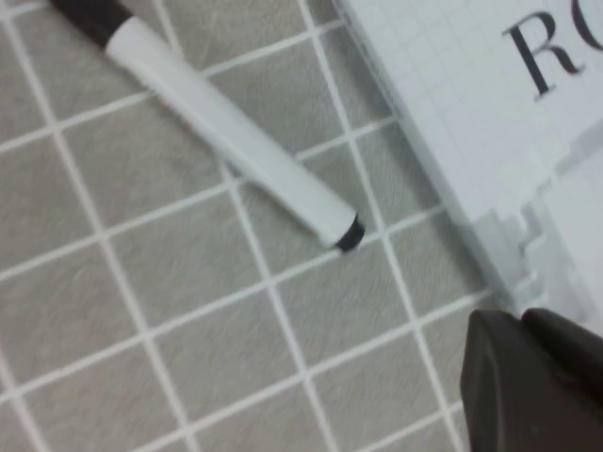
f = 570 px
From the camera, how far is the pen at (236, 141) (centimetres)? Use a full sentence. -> The z-distance from the camera to the pen at (236, 141) is 19.3 cm.
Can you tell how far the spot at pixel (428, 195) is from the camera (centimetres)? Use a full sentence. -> Looking through the camera, the spot at pixel (428, 195) is about 22.0 cm away.
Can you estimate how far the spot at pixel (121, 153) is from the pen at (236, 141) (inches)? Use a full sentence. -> The pen at (236, 141) and the spot at pixel (121, 153) are 1.6 in apart.
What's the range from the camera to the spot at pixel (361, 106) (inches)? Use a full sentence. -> The distance from the camera to the spot at pixel (361, 106) is 8.4 in.
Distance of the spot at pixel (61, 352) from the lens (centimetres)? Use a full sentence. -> Measured from the camera, the spot at pixel (61, 352) is 20.0 cm away.
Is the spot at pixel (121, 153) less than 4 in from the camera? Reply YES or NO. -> NO
